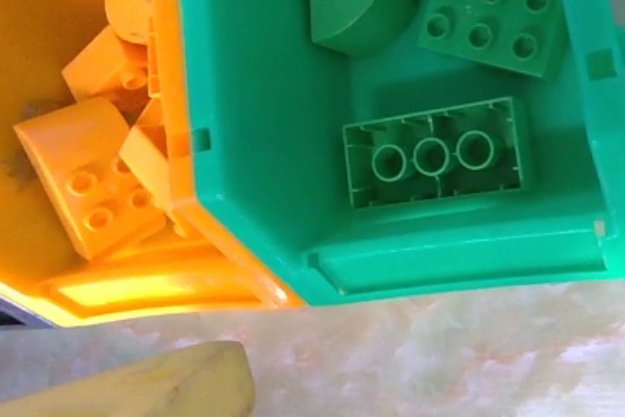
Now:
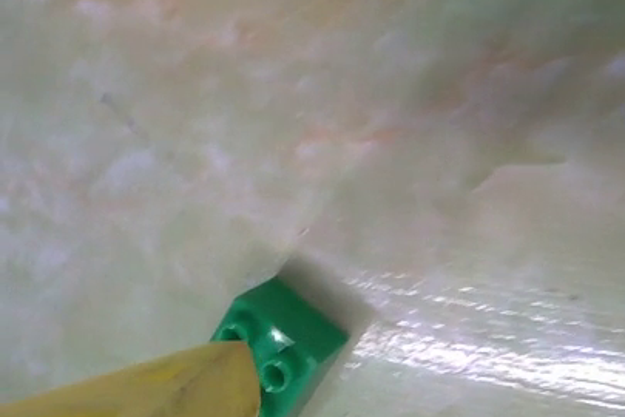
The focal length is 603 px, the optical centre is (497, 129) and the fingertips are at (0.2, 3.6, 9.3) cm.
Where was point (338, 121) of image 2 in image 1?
[377, 414]
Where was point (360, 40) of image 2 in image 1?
[384, 352]
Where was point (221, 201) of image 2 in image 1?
out of view
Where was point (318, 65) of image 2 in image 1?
[357, 374]
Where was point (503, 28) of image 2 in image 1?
[485, 334]
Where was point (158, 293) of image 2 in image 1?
out of view
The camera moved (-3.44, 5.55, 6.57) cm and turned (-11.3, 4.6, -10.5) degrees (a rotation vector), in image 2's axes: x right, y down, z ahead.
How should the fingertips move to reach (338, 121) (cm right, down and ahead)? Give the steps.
In image 1: (377, 414)
Lens distortion: small
Without the rotation = (377, 414) rotated by (11.3, -4.6, 10.5) degrees = (298, 255)
Parallax in y = 255 - 121 = 134 px
Pixels from centre = 255 - 129 = 126 px
Depth = (focal length * move down - pixels from centre * move ahead) / parallax = (603 * 5.55 - 126 * 6.57) / 134 = (3346.65 - 827.82) / 134 = 2518.83 / 134 = 18.8 cm
Right of the camera = (x - centre x) * depth / focal length = (338 - 497) * 18.8 / 603 = -5.0 cm
Down from the camera = (y - centre y) * depth / focal length = (121 - 129) * 18.8 / 603 = -0.2 cm
From the fingertips = (right, down, depth) - fingertips = (-5.0, -0.2, 18.8) - (0.2, 3.6, 9.3) = (-5.2, -3.8, 9.5) cm
Would closing now pinch that exact spot? no
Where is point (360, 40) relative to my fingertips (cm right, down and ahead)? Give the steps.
In image 1: (384, 352)
Lens distortion: small
Without the rotation = (384, 352) rotated by (11.3, -4.6, 10.5) degrees = (312, 201)
Parallax in y = 201 - 40 = 161 px
Pixels from centre = 201 - 129 = 72 px
Depth = (focal length * move down - pixels from centre * move ahead) / parallax = (603 * 5.55 - 72 * 6.57) / 161 = (3346.65 - 473.04) / 161 = 2873.61 / 161 = 17.8 cm
Right of the camera = (x - centre x) * depth / focal length = (360 - 497) * 17.8 / 603 = -4.0 cm
Down from the camera = (y - centre y) * depth / focal length = (40 - 129) * 17.8 / 603 = -2.6 cm
From the fingertips = (right, down, depth) - fingertips = (-4.0, -2.6, 17.8) - (0.2, 3.6, 9.3) = (-4.2, -6.2, 8.5) cm
Would closing now pinch that exact spot? no
